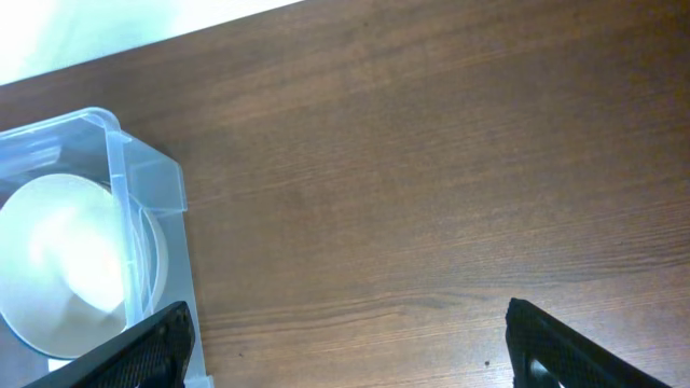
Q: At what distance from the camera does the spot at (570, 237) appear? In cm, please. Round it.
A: 38 centimetres
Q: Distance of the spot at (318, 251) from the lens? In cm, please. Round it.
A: 42 centimetres
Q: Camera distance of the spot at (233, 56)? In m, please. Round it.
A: 0.47 metres
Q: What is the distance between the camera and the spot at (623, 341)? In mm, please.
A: 363 millimetres
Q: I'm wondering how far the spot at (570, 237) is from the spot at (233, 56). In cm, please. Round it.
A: 47 centimetres
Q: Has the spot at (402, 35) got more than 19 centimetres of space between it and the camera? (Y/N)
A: Y
